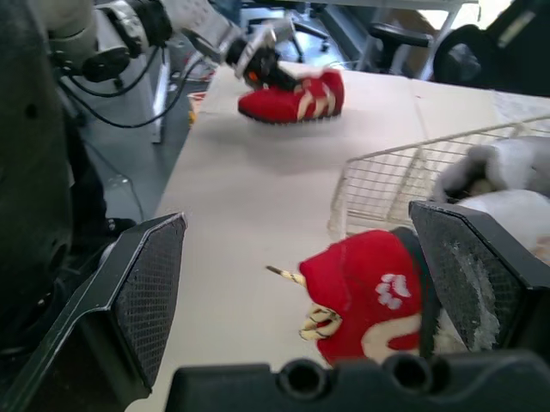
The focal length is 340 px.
Depth estimate for the point at <535, 218>, please. Roughly is fine. 15 cm
What's the depth to the point at <435, 321>? Roughly is fine. 17 cm
The point at <317, 109> and the point at <535, 218>: distance? Roughly is fine. 39 cm
If I drew a straight line from the point at <508, 115> to the point at <435, 321>, how long would it be? Roughly is fine. 67 cm
Which is nearest the camera out of the point at <508, 115> and the point at <137, 384>? the point at <137, 384>
At what distance from the camera does the point at <317, 109> appear? Roughly is fine. 51 cm
